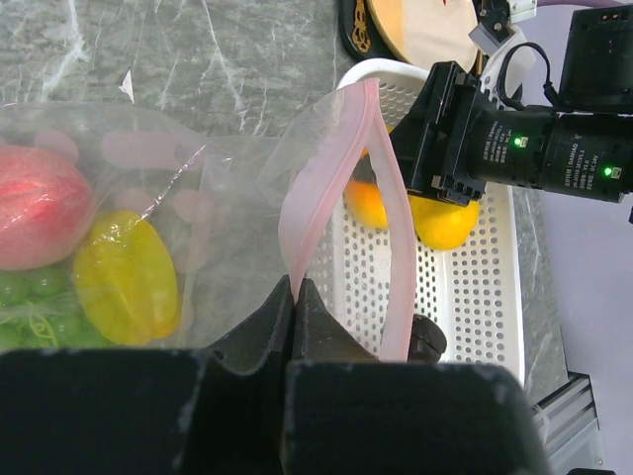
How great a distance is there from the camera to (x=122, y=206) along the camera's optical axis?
0.272 m

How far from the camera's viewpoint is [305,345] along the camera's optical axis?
0.270ft

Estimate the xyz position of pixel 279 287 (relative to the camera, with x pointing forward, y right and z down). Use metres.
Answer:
(0.131, -0.012, 0.016)

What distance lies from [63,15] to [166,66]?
0.076m

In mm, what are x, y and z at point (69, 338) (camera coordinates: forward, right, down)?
(236, -151, 61)

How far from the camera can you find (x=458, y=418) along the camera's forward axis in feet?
0.100

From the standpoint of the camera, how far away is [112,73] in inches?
11.79

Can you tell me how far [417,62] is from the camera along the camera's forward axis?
0.481 m

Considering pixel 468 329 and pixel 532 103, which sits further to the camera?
pixel 532 103

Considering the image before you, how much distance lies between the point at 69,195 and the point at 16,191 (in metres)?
0.027

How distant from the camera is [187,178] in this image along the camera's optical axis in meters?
0.320

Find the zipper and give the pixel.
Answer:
(331, 167)

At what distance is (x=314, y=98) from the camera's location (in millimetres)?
402

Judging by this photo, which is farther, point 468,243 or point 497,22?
point 468,243

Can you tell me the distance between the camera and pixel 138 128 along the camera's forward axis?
30.6 centimetres

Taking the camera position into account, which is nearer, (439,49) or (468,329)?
(468,329)

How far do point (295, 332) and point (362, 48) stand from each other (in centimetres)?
42.0

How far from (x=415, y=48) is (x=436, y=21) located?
68mm
